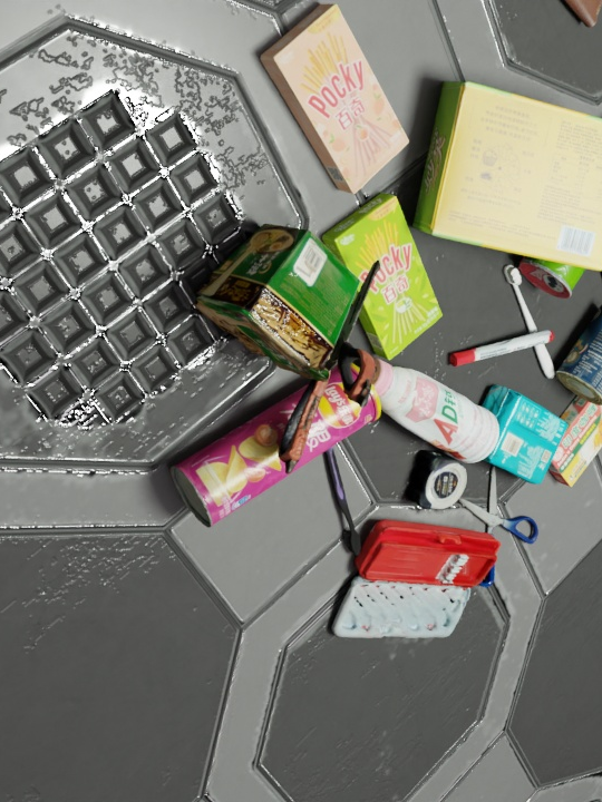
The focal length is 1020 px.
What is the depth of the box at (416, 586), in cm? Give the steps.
Opposite edges: (333, 633), (499, 543)
Actual size across the line of sight ≈ 22.9 cm
Size in the image = √((499 − 333)² + (633 − 543)²) = 189 px
Depth = focal length × actual size ÷ size in the image = 1020 × 22.9 ÷ 189 = 123.6 cm
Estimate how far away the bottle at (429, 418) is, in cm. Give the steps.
Opposite edges: (376, 379), (495, 448)
Actual size across the line of sight ≈ 15.3 cm
Size in the image = √((495 − 376)² + (448 − 379)²) = 138 px
Depth = focal length × actual size ÷ size in the image = 1020 × 15.3 ÷ 138 = 113.1 cm
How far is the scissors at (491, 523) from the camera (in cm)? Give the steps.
Opposite edges: (492, 468), (483, 585)
Actual size across the line of sight ≈ 15.3 cm
Size in the image = √((492 − 483)² + (585 − 468)²) = 117 px
Depth = focal length × actual size ÷ size in the image = 1020 × 15.3 ÷ 117 = 133.4 cm
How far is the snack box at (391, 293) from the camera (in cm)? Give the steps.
Opposite edges: (355, 210), (413, 341)
Actual size across the line of sight ≈ 15.1 cm
Size in the image = √((413 − 355)² + (341 − 210)²) = 143 px
Depth = focal length × actual size ÷ size in the image = 1020 × 15.1 ÷ 143 = 107.7 cm
